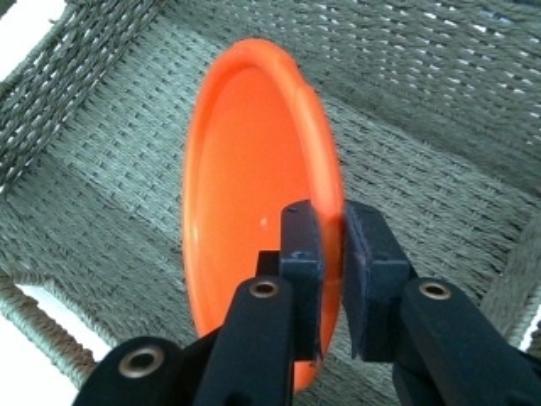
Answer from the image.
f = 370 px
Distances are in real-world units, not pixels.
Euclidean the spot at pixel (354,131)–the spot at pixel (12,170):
29.2 cm
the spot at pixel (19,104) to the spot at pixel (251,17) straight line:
20.0 cm
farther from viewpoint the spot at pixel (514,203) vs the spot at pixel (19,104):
the spot at pixel (19,104)
